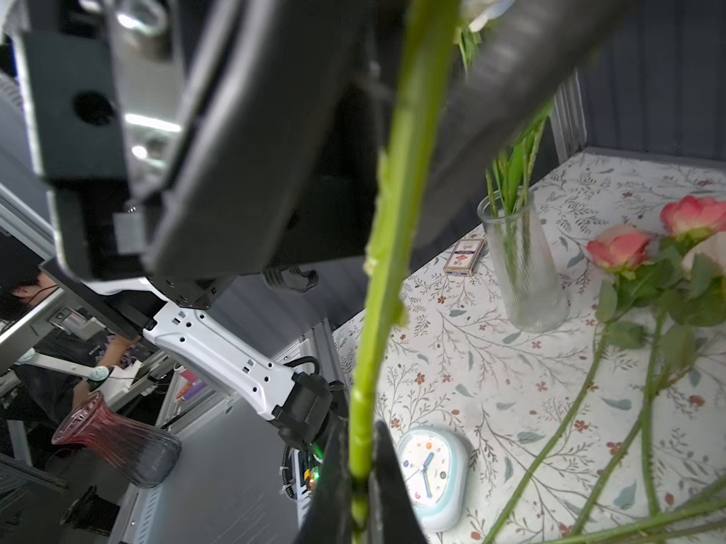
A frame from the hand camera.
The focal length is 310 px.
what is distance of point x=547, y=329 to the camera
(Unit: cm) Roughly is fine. 46
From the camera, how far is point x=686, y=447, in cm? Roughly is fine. 30
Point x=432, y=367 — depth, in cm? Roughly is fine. 52
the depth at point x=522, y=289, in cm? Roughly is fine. 43
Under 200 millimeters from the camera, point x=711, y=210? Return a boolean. false
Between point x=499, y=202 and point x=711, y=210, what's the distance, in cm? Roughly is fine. 27
